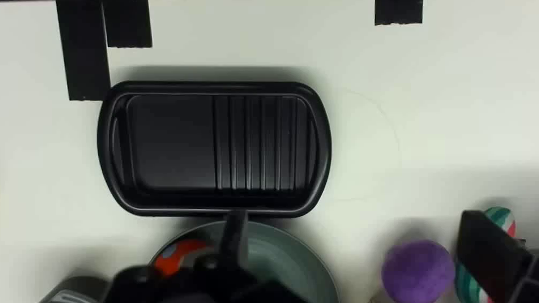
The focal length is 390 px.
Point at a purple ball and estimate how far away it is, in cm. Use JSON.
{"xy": [417, 272], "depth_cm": 42.8}
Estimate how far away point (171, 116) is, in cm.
44.9
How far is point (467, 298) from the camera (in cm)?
46.3
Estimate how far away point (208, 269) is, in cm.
11.2
